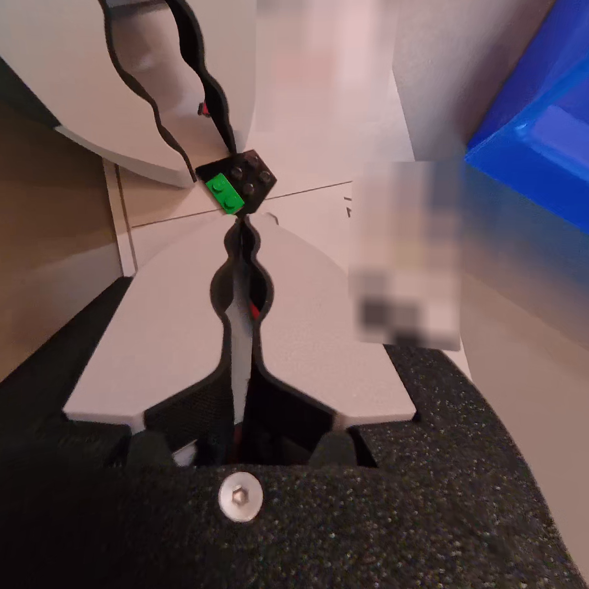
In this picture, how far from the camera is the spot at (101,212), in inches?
5.5 inches
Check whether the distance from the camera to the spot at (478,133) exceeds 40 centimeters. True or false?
False
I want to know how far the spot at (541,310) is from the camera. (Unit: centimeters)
16.6 centimeters
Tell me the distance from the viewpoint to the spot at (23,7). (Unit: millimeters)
65 millimeters
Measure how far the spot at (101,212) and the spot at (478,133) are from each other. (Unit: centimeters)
15.8 centimeters
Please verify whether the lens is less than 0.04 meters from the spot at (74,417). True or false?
False
